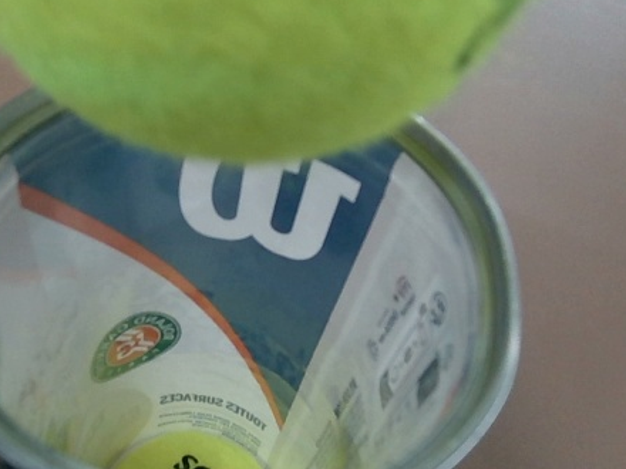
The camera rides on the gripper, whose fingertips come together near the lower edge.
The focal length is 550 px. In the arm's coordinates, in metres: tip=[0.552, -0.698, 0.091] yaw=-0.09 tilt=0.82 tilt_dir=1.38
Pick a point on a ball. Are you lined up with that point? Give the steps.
Ball: at (249, 14)
Spot straight below the gripper: (204, 457)
Gap right in the image ≈ -0.001 m
Gap up in the image ≈ 0.001 m
Image right, in the arm's axes = (cos(yaw), sin(yaw)) = (cos(-0.09), sin(-0.09)) = (0.996, -0.090)
Image up, in the arm's axes = (-sin(yaw), cos(yaw)) = (0.090, 0.996)
Move = gap right × image right + gap up × image up = -0.001 × (0.996, -0.090) + 0.001 × (0.090, 0.996) = (-0.001, 0.001) m
Target = tip + move = (0.552, -0.698) + (-0.001, 0.001) = (0.551, -0.697) m
Length of the move = √((-0.001)² + 0.001²) = 0.001 m
Lined up (within 0.02 m)? 0.001 < 0.02, so yes
